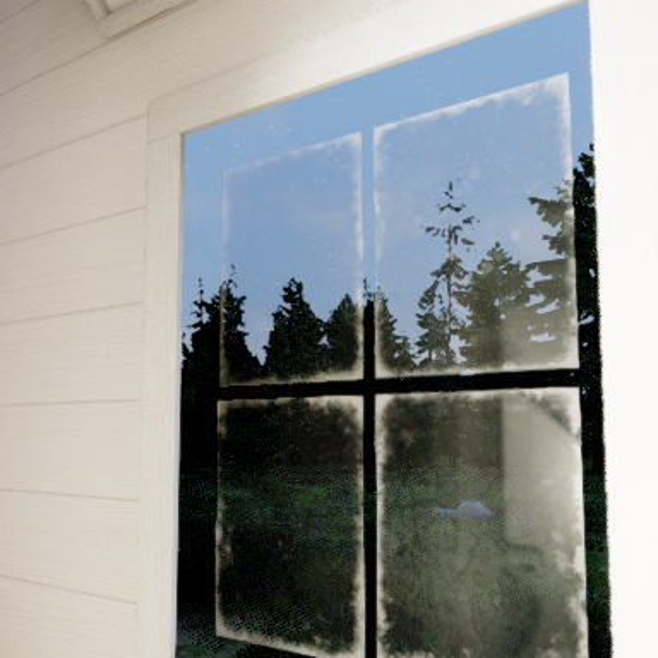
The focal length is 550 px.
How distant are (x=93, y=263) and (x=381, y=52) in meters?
0.79

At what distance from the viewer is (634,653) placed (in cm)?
69

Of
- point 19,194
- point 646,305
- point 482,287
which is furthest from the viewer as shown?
point 482,287

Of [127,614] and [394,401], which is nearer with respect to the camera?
[127,614]

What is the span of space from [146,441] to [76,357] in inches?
12.9

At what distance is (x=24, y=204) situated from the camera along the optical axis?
149cm

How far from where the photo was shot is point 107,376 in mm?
1251

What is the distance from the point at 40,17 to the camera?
1581 millimetres

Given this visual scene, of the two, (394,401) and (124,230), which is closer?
(124,230)

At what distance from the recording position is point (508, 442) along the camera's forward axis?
159ft

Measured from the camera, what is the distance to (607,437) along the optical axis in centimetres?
76

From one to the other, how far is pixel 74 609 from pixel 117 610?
140mm

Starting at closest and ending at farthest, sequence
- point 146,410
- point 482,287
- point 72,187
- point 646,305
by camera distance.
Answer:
1. point 646,305
2. point 146,410
3. point 72,187
4. point 482,287

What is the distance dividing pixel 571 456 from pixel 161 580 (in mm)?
69647

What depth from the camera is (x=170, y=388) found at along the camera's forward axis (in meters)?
1.13

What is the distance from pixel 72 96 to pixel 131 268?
53 centimetres

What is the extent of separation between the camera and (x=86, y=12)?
58.6 inches

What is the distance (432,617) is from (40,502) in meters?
7.12

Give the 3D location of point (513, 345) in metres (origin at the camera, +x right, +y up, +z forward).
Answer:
(17.28, -1.96, 52.43)

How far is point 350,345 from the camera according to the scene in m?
58.6

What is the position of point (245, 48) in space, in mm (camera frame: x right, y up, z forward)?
(-175, 566, 1215)

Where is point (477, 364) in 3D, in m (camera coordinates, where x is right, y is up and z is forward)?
(14.02, -3.75, 52.58)

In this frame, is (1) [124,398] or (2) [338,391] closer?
(1) [124,398]
